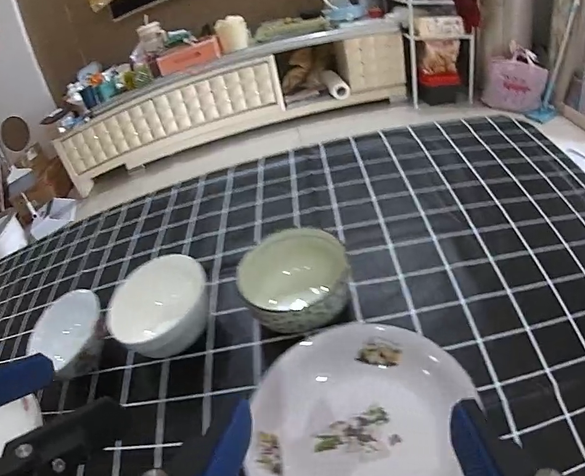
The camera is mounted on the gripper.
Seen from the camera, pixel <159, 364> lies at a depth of 34.4 cm.
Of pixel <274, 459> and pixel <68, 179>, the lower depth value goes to pixel <274, 459>.
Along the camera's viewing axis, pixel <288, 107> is 162.8 cm out.
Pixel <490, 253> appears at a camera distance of 35.0 cm.
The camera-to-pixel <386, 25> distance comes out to 142.1 cm.
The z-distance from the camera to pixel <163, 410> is 30.5 cm.
